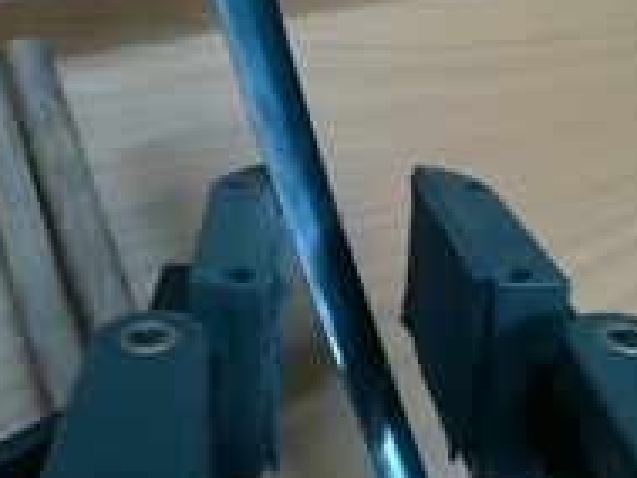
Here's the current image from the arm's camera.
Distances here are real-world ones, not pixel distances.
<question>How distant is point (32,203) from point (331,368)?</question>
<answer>2 inches</answer>
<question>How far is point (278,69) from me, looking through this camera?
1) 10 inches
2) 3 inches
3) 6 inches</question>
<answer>2) 3 inches</answer>
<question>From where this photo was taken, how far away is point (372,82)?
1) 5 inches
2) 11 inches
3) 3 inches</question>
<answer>1) 5 inches</answer>
